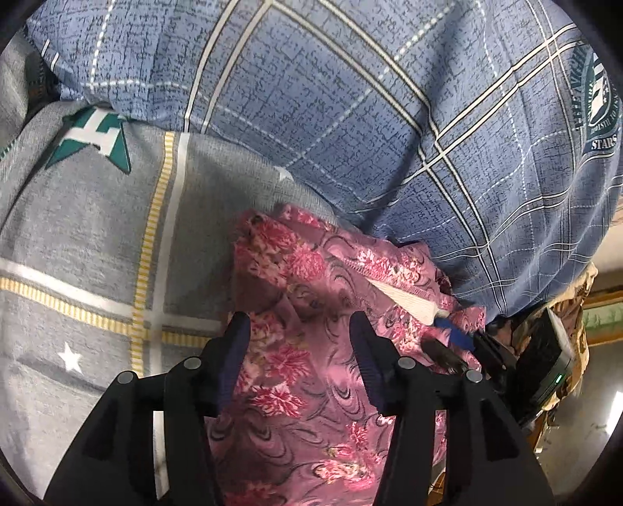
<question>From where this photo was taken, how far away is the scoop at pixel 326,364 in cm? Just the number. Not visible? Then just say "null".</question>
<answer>null</answer>
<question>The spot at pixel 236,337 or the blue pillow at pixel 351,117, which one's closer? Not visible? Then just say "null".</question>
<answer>spot at pixel 236,337</answer>
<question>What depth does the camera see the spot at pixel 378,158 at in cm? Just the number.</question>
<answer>16.8</answer>
